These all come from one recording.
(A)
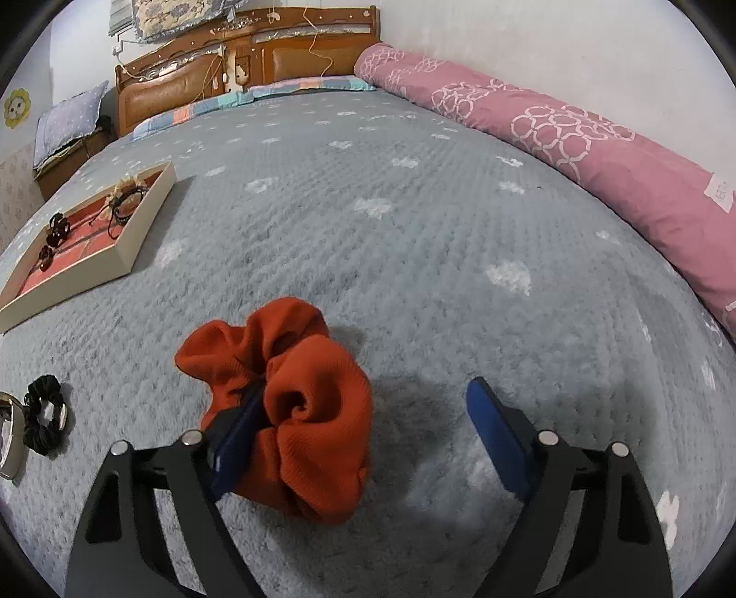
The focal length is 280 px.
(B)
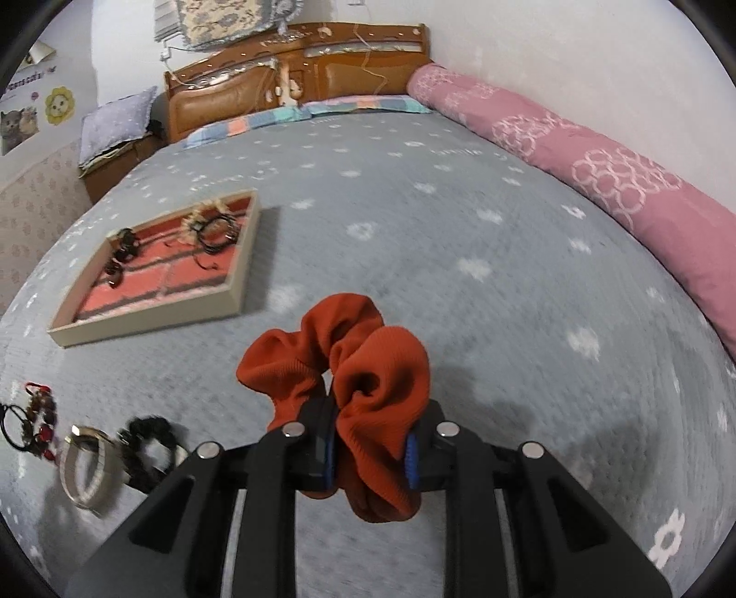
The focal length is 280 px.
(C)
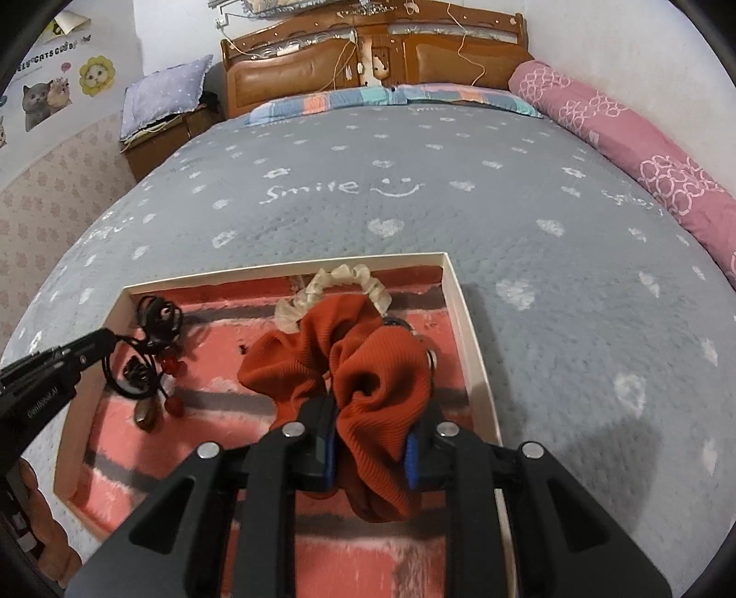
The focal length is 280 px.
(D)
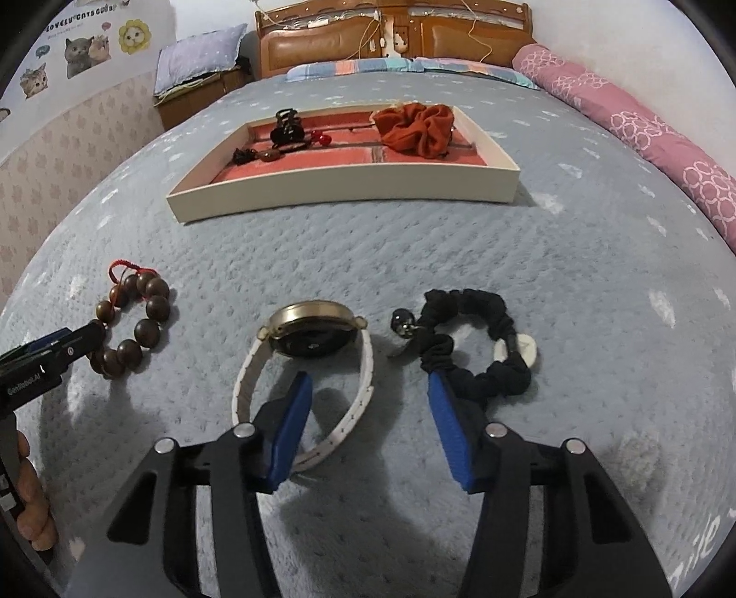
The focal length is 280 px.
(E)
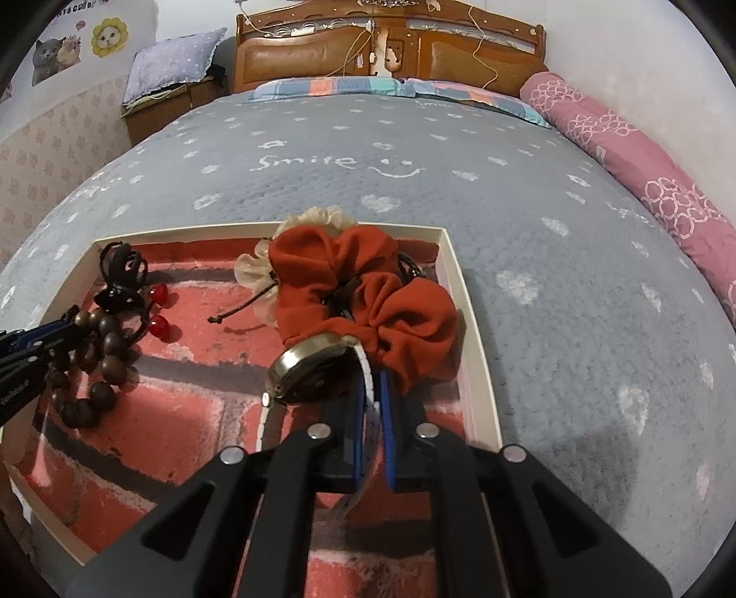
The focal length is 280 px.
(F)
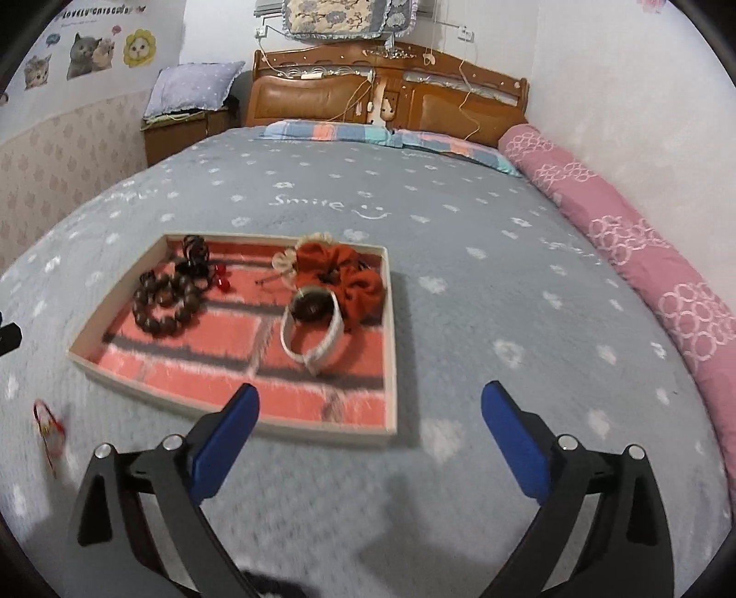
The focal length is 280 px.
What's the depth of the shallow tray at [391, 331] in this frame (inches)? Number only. 9.8
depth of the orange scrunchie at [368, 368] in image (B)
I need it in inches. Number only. 3.2
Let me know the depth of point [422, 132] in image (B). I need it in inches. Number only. 31.7
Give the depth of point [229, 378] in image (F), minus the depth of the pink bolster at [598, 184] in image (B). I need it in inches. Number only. -6.5
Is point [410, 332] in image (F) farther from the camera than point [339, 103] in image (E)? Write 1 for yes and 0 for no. 0
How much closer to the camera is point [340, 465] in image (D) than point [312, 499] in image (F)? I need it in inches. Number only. 2.1
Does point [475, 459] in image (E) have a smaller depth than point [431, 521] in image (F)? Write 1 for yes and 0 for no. 1
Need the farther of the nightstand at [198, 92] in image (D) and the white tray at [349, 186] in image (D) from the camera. nightstand
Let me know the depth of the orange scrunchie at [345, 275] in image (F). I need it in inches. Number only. 11.9
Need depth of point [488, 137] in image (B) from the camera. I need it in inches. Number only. 29.5
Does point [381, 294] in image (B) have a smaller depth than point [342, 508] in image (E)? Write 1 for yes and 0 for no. 0
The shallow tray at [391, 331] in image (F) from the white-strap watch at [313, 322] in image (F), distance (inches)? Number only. 3.4
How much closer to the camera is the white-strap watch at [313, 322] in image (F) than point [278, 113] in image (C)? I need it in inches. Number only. 26.2
